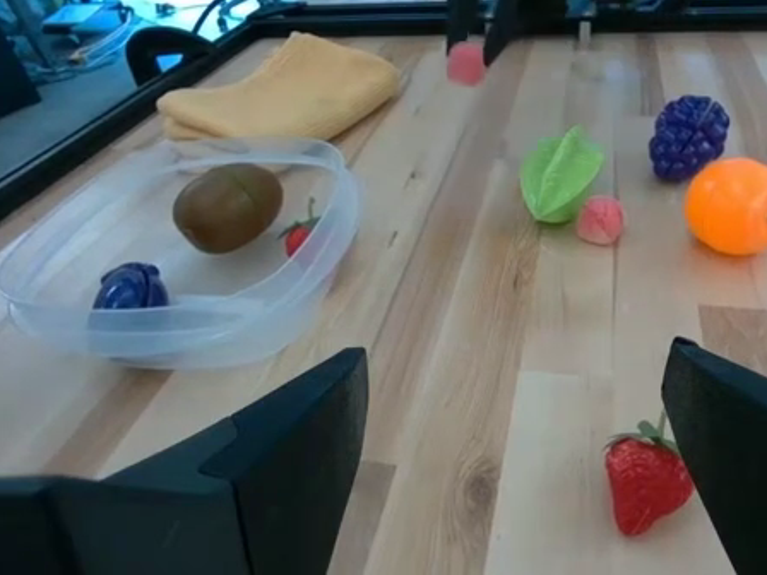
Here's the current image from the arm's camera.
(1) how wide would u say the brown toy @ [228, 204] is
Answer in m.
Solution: 0.064 metres
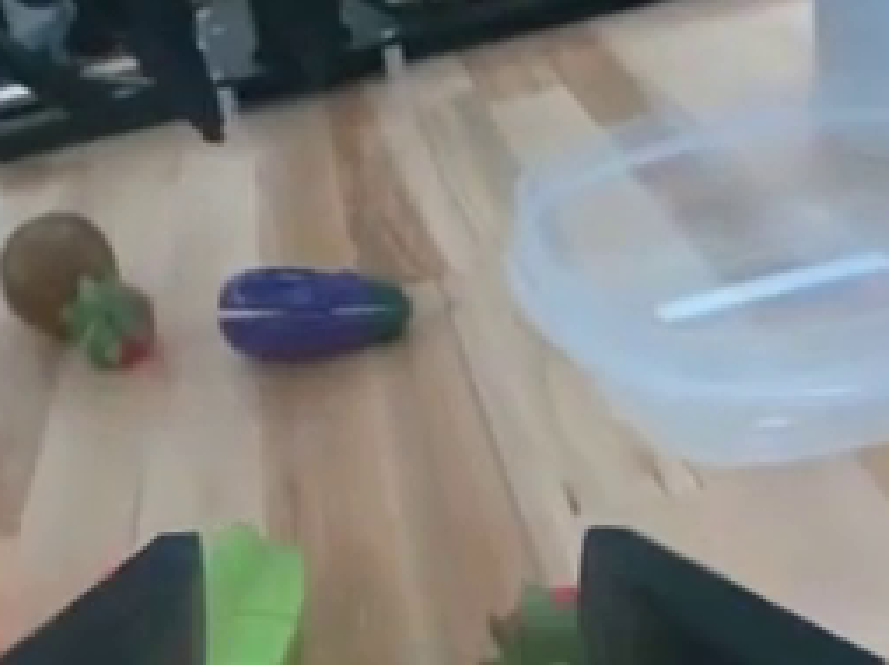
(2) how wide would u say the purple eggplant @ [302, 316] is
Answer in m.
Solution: 0.033 metres
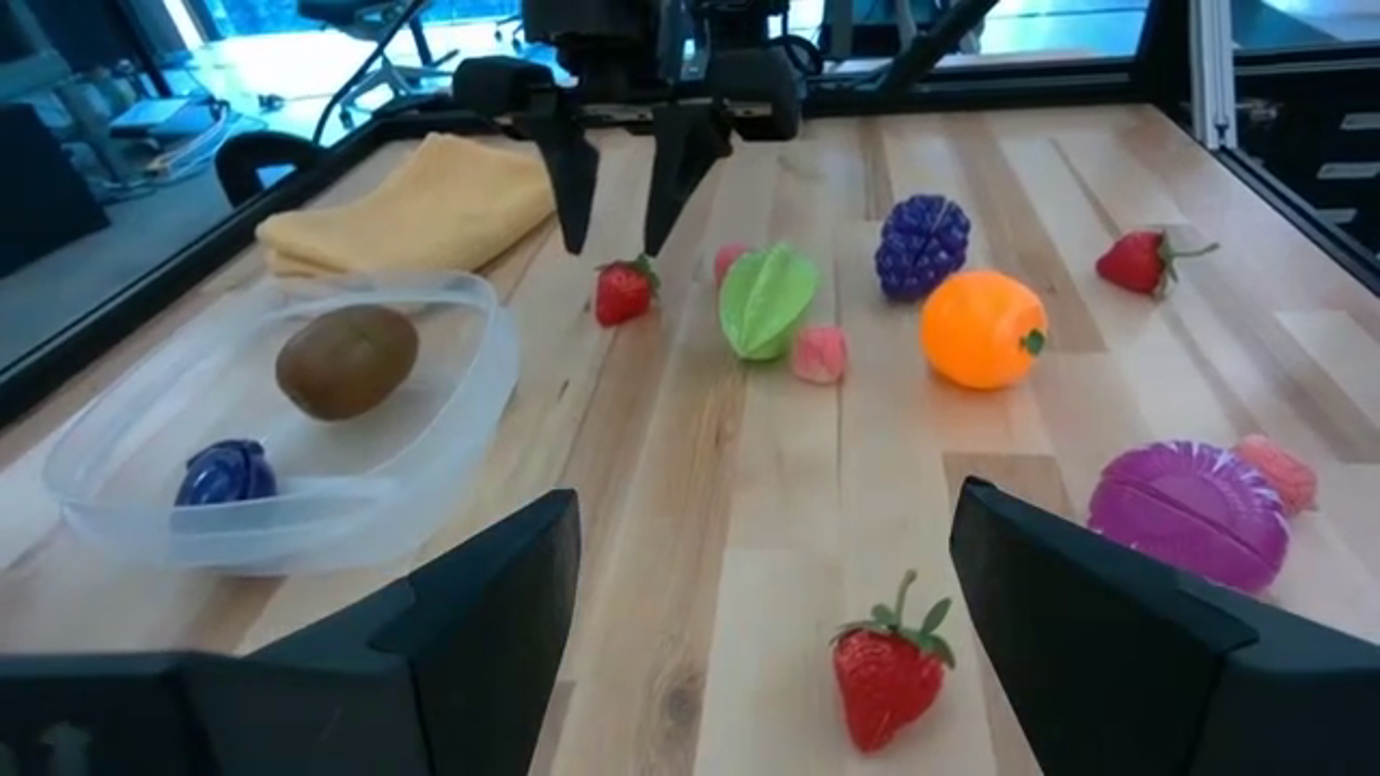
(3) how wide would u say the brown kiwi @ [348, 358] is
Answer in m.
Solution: 0.062 metres
